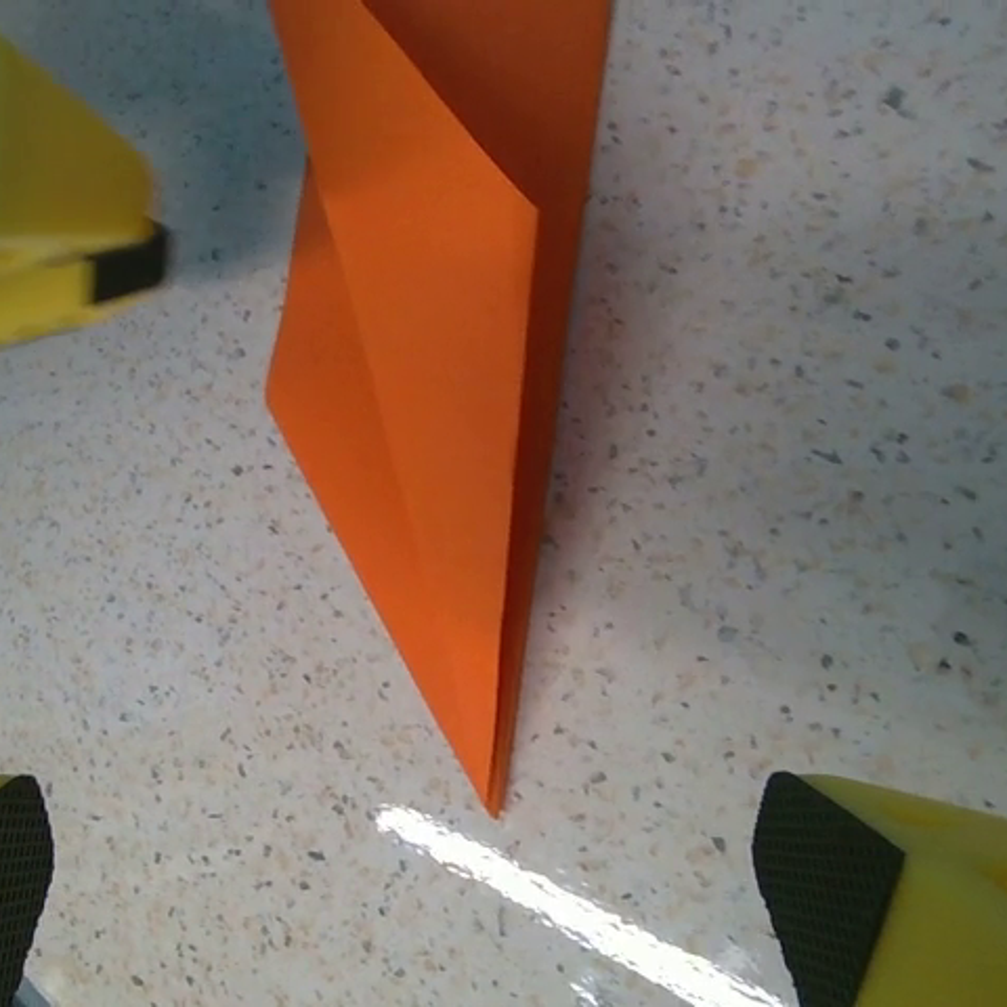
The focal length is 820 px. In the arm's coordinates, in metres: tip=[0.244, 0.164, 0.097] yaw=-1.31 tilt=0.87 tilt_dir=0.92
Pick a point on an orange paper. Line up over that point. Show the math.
Orange paper: at (460, 357)
Where the gripper would land: (665, 749)
Gap right in the picture ~ -0.025 m
Gap up in the picture ~ 0.078 m
Picture right, in the arm's axes = (cos(yaw), sin(yaw)) = (cos(-1.31), sin(-1.31)) = (0.258, -0.966)
Picture up, in the arm's axes = (-sin(yaw), cos(yaw)) = (0.966, 0.258)
Move = gap right * picture right + gap up * picture up = -0.025 * (0.258, -0.966) + 0.078 * (0.966, 0.258) = (0.069, 0.044) m
New position = tip + move = (0.244, 0.164) + (0.069, 0.044) = (0.313, 0.208) m
Distance to move = sqrt(0.069**2 + 0.044**2) = 0.082 m
Lined up to begin with (within 0.02 m)? 0.082 >= 0.02, so no
